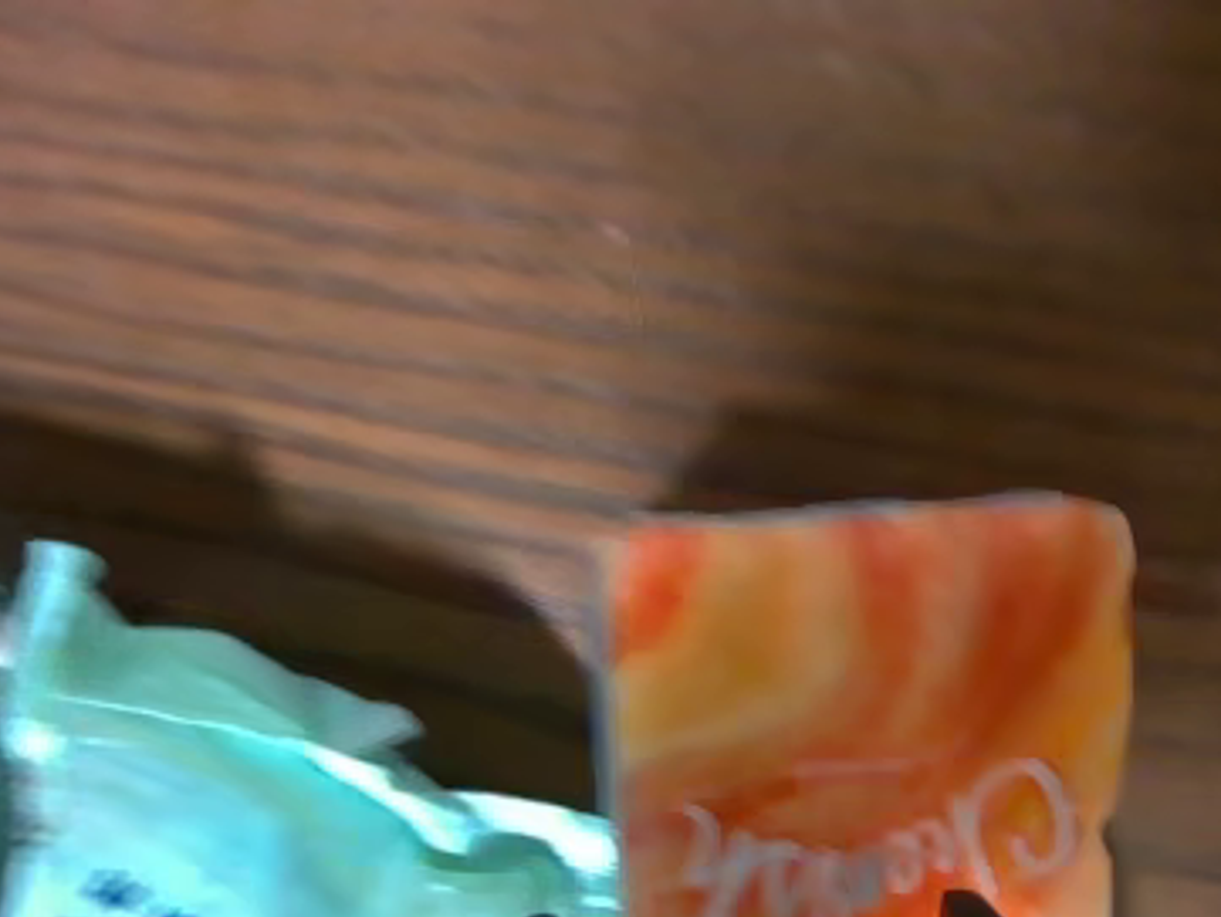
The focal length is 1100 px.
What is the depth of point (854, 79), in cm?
12.8
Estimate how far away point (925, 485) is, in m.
0.131
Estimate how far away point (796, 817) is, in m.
0.102
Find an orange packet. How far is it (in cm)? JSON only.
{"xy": [867, 695], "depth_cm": 10.3}
